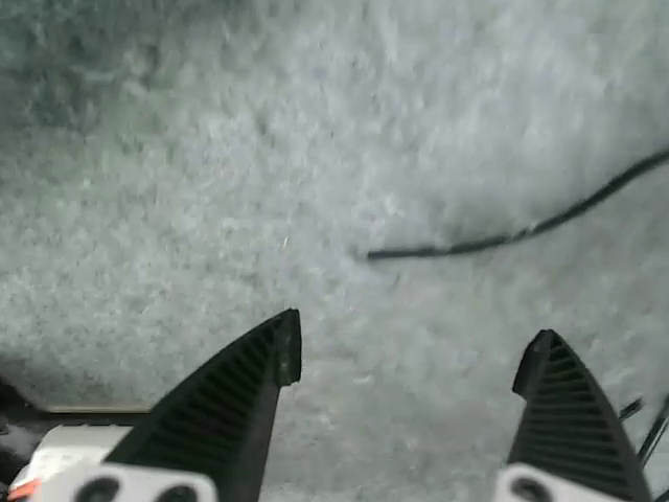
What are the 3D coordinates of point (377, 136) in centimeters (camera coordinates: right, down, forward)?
(1.3, -4.5, 18.3)

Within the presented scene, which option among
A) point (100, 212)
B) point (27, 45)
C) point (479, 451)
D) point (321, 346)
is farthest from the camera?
point (479, 451)

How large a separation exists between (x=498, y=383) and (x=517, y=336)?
0.030m

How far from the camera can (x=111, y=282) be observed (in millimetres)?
214

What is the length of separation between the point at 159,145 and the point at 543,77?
14.7 cm

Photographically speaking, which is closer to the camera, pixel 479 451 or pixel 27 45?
pixel 27 45

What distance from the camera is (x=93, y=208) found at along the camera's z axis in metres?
0.198

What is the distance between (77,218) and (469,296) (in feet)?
0.571

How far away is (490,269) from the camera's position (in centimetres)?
20.8

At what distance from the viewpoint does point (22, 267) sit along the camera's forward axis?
212mm

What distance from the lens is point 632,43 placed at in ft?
0.546

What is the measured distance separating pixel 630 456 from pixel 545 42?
141mm

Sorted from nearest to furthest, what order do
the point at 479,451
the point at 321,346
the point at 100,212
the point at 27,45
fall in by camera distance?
the point at 27,45
the point at 100,212
the point at 321,346
the point at 479,451

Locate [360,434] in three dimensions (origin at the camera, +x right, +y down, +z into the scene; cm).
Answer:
(0.9, 9.9, 25.5)

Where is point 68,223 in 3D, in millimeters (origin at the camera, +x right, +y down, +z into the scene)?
(-117, -12, 201)

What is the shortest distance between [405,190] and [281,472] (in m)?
0.179

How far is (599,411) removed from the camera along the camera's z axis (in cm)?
9.1

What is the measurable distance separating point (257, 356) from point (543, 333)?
0.071 metres

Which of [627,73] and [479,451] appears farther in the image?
[479,451]

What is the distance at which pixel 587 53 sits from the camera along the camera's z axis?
16.8 centimetres

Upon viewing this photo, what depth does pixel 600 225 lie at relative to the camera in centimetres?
19.8

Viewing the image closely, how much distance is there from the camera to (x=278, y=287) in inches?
8.44

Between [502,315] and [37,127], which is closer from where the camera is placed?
[37,127]
